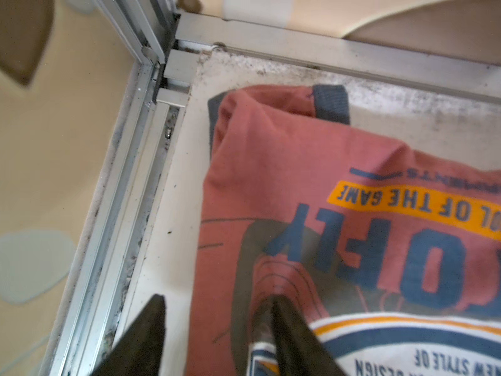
sideways offset of the cloth at (394, 316) from fingertips ... 77 mm right.
